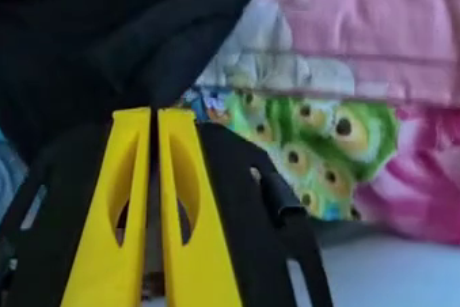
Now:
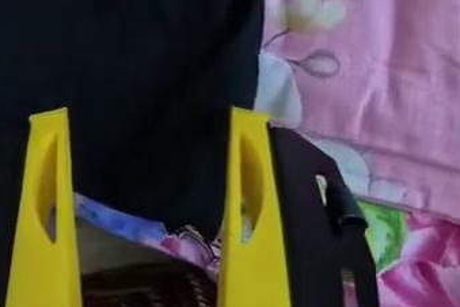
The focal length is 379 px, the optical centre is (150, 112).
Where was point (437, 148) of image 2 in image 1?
[405, 45]
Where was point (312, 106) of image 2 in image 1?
[299, 31]
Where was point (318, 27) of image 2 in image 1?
out of view
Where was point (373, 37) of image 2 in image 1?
out of view
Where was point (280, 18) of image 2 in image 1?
out of view
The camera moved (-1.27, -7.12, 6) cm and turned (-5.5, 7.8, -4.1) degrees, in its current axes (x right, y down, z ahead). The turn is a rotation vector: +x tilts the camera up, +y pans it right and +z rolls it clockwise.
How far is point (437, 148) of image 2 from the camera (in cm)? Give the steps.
Match in image 1: (405, 45)
Lens distortion: too large to triangulate
Depth: about 16.4 cm
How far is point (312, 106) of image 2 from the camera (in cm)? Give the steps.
Match in image 1: (299, 31)
Lens distortion: too large to triangulate
Depth: about 19.6 cm
